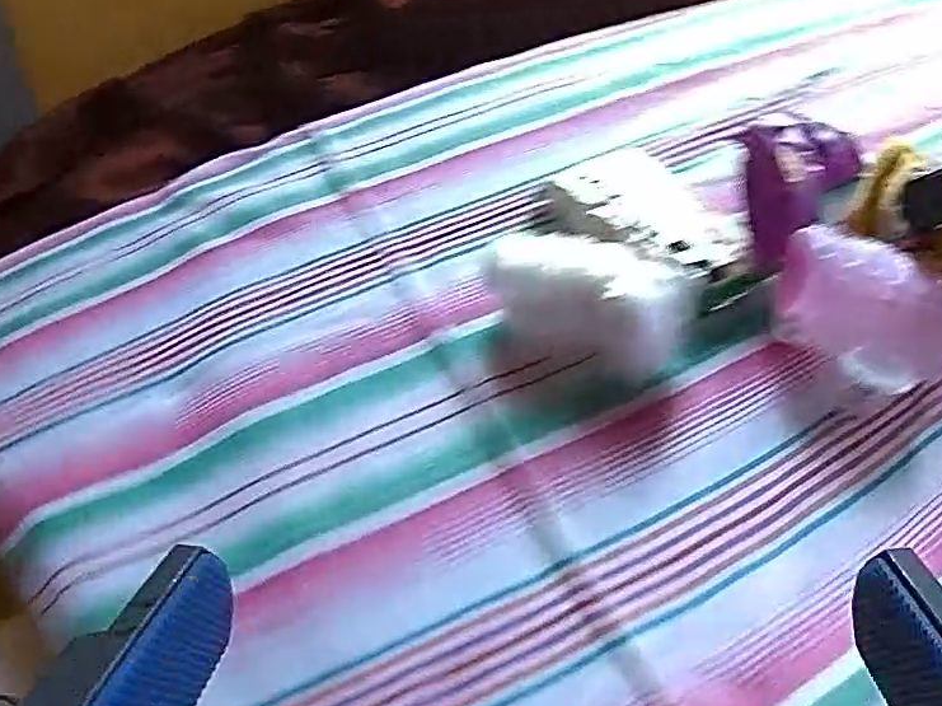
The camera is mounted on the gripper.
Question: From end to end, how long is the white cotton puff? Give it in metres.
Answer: 0.075 m

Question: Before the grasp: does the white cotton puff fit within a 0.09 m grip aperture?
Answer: yes

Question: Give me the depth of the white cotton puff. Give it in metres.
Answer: 0.271 m

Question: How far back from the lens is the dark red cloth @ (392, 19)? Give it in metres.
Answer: 0.633 m

